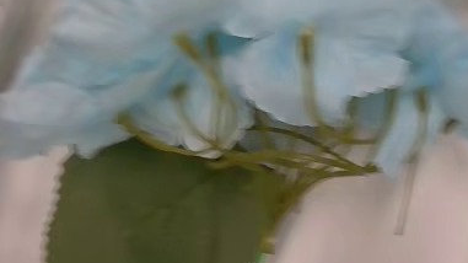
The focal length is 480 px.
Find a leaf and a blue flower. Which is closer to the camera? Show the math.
Leaf: pixel (138, 226), depth ~ 19.9 cm
Blue flower: pixel (359, 16), depth ~ 16.0 cm
Comparison: 16.0 < 19.9
Answer: blue flower
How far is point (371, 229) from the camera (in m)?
0.21
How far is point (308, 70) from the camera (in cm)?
16.0
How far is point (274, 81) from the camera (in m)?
0.16
